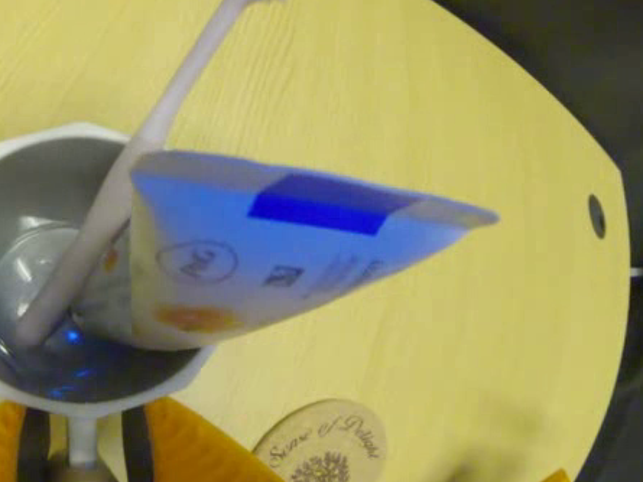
The depth of the surface at (253, 364) is twenty-five centimetres.
The range from the camera to the coaster at pixel (320, 448) is twenty-six centimetres.
The toothbrush at pixel (172, 94) is more remote from the camera than the toothpaste at pixel (288, 246) by six centimetres.
Relative to the camera, the surface at (165, 450) sits at a depth of eleven centimetres.
